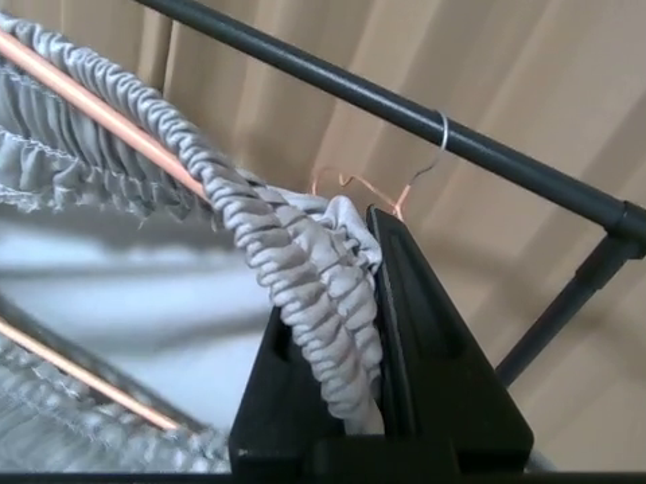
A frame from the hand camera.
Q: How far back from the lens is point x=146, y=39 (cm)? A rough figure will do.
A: That's 64 cm.
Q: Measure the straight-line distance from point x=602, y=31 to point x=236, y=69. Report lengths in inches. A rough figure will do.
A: I'd say 18 in.
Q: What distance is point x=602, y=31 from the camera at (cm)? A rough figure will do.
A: 44 cm from the camera.
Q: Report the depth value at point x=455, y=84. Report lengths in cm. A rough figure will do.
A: Around 54 cm.
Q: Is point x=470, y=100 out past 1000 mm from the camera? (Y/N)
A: N.
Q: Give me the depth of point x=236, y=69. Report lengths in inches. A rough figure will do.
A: 25 in, roughly.
